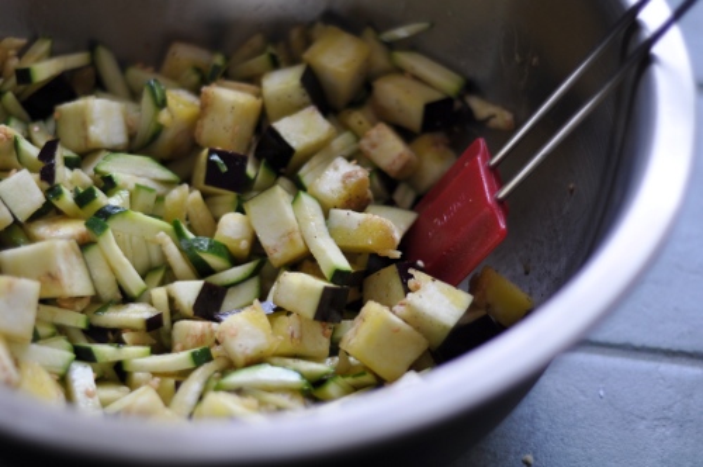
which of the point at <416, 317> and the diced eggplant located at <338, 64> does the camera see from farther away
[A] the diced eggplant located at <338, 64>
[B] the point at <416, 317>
[A] the diced eggplant located at <338, 64>
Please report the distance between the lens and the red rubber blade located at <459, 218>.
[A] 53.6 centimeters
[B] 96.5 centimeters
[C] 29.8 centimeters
[A] 53.6 centimeters
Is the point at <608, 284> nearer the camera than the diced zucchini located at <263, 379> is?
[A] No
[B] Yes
[B] Yes
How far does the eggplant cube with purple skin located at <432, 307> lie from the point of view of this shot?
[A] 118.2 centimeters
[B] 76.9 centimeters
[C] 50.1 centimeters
[C] 50.1 centimeters
